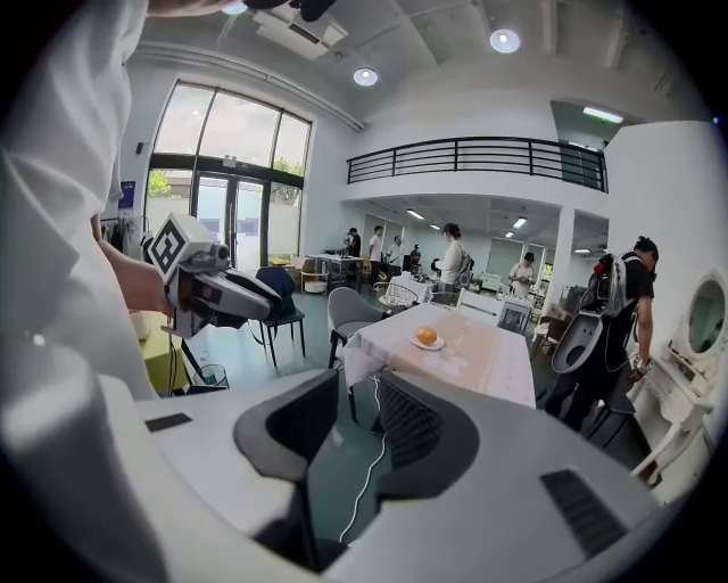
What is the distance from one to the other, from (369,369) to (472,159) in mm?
4224

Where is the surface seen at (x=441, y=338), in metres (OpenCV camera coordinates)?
(0.350, 0.226, 0.716)

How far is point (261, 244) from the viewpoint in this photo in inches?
146.36

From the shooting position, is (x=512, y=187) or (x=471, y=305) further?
(x=512, y=187)

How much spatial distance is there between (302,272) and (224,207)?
2.28 meters

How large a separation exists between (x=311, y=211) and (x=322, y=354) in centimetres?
389.7

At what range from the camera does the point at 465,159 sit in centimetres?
279.4

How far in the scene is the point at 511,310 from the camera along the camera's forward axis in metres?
2.97

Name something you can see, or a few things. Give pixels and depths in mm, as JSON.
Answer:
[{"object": "food", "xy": [425, 336], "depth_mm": 648}]

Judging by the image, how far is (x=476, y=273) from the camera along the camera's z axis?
6.17 m

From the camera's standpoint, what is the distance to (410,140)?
341.4 centimetres

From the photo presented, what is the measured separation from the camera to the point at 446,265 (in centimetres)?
214.1

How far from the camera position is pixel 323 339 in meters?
1.96

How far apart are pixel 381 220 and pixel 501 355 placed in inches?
247.42

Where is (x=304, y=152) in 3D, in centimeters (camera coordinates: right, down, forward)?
(-161.9, -370.7, 382.1)

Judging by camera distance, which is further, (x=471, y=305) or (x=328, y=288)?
(x=328, y=288)

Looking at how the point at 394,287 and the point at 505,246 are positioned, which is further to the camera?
the point at 505,246

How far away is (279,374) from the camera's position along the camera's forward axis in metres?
1.34
